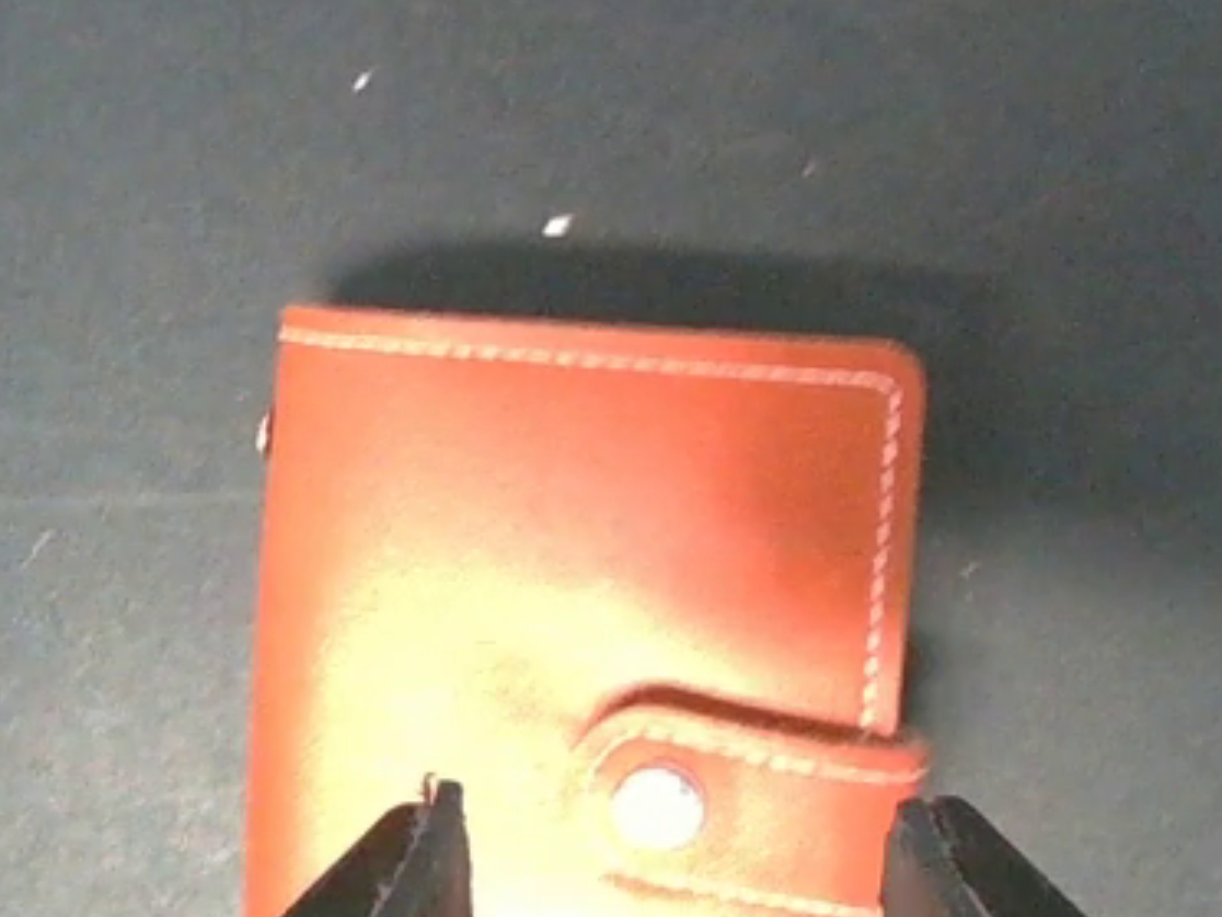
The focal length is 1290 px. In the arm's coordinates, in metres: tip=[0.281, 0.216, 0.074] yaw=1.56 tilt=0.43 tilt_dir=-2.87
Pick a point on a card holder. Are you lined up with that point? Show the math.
Card holder: at (583, 570)
Where the gripper would land: (725, 712)
Gap right in the image ~ -0.016 m
Gap up in the image ~ 0.015 m
Image right, in the arm's axes = (cos(yaw), sin(yaw)) = (cos(1.56), sin(1.56)) = (0.011, 1.000)
Image up, in the arm's axes = (-sin(yaw), cos(yaw)) = (-1.000, 0.011)
Move = gap right * image right + gap up * image up = -0.016 * (0.011, 1.000) + 0.015 * (-1.000, 0.011) = (-0.015, -0.016) m
Target = tip + move = (0.281, 0.216) + (-0.015, -0.016) = (0.266, 0.200) m
Length of the move = sqrt((-0.015)**2 + (-0.016)**2) = 0.022 m
Lined up (within 0.02 m)? 0.022 >= 0.02, so no
